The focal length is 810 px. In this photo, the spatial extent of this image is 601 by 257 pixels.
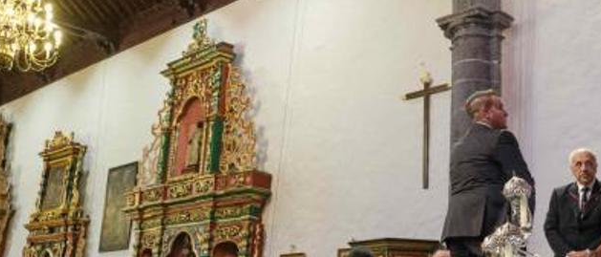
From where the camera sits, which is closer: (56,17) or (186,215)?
(186,215)

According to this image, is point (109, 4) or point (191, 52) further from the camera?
point (109, 4)

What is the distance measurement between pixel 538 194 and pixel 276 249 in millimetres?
4133

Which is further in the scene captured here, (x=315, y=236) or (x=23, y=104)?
(x=23, y=104)

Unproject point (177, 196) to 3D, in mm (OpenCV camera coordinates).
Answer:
(-1836, 1015, 12124)

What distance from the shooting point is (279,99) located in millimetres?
11363

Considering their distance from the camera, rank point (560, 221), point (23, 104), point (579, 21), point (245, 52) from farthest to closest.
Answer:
point (23, 104) → point (245, 52) → point (579, 21) → point (560, 221)

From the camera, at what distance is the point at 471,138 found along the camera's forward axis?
468 centimetres

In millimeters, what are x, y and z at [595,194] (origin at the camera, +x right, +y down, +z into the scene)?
(1645, 367, 4477)

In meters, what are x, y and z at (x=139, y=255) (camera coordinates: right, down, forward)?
(-2.51, 1.99, 12.70)

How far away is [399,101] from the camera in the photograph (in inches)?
371

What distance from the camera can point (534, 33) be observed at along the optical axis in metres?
8.10

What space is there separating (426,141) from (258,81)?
3714 millimetres

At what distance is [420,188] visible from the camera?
8.88 meters

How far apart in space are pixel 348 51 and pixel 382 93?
97 cm

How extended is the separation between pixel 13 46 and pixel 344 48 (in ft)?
13.1

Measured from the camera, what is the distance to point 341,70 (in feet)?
34.1

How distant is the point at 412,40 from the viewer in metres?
9.49

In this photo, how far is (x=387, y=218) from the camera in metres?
9.16

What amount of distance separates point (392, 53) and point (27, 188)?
10178 mm

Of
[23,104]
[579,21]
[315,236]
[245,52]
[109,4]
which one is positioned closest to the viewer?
[579,21]

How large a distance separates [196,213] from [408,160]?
3906 millimetres

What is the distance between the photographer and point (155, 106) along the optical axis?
45.6ft
